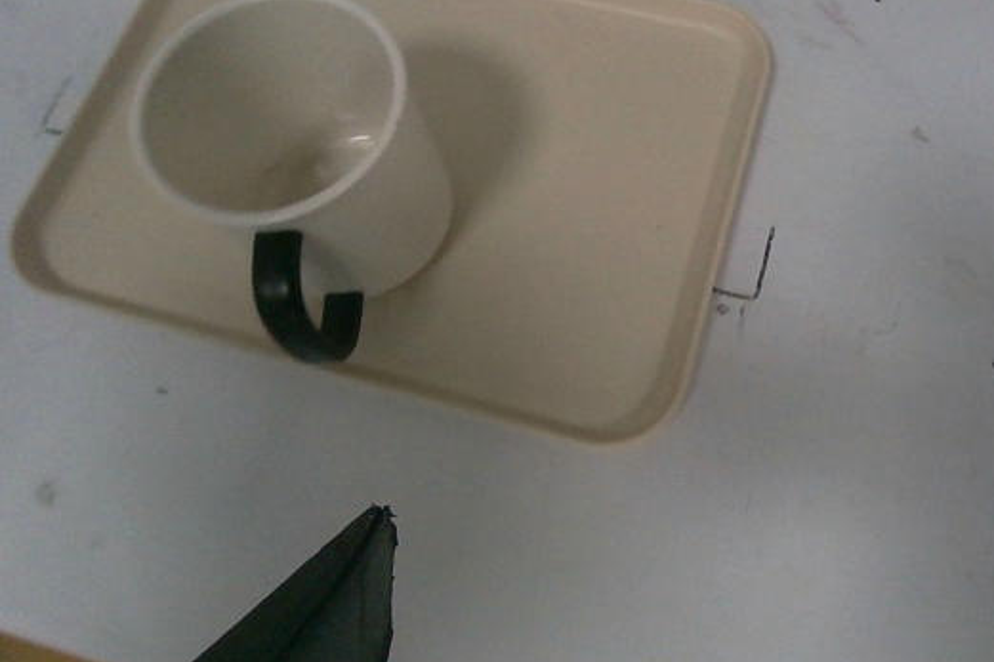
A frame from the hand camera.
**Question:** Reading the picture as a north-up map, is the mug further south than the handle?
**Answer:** no

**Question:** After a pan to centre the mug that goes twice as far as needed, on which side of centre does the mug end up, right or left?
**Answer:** right

